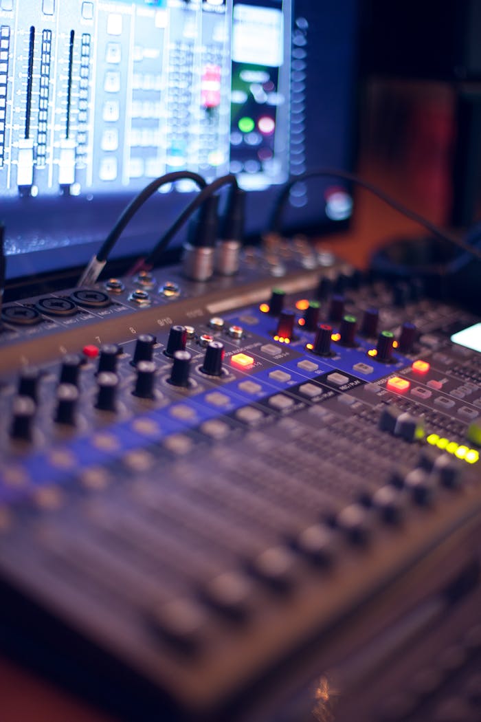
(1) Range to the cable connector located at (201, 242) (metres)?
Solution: Close to 0.757m.
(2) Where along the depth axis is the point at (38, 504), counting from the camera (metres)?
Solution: It's 0.522m away.
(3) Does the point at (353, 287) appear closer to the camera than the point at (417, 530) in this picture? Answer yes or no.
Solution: no
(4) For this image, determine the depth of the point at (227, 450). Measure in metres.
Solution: It's roughly 0.575m from the lens.
